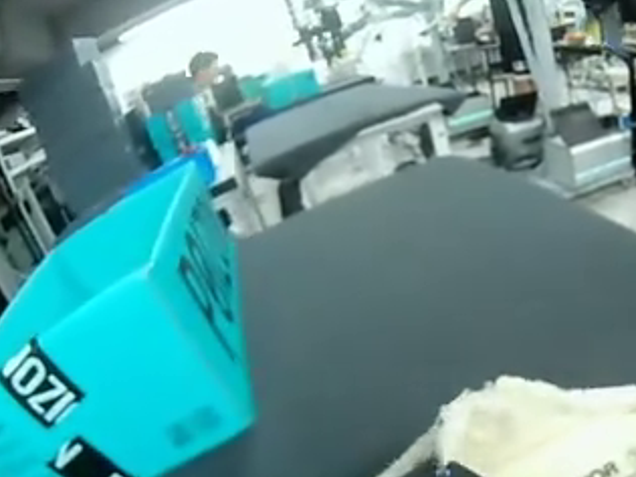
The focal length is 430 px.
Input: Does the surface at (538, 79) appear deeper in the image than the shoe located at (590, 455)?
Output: yes
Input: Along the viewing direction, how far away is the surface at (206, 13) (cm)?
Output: 456.2 centimeters
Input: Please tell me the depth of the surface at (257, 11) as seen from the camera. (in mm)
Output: 4663 millimeters
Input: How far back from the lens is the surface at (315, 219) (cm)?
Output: 66.0 centimeters
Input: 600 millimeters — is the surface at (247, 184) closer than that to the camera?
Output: no
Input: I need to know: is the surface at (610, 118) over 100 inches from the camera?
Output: no
